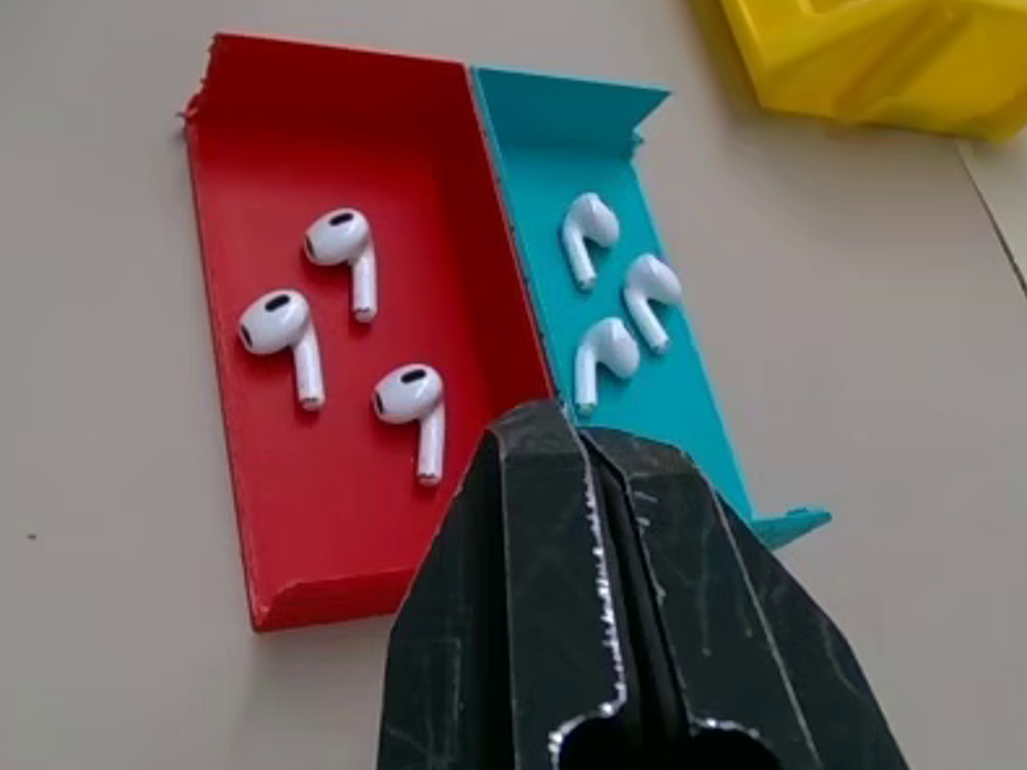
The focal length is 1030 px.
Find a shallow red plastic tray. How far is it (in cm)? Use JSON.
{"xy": [297, 128], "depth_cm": 29.3}
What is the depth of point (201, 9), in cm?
30.7
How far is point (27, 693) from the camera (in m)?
0.207
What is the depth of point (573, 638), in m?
0.063
